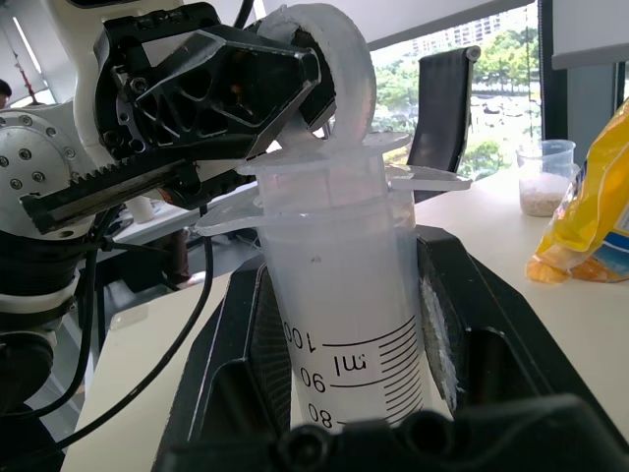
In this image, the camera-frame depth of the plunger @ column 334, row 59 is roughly 7.4 cm.
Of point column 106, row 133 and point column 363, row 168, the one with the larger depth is point column 106, row 133.
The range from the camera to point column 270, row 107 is 9.0 cm.
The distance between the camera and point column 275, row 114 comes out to 9.0 cm.
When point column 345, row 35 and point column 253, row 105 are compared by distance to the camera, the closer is point column 345, row 35.
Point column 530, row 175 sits 52.5 cm from the camera.
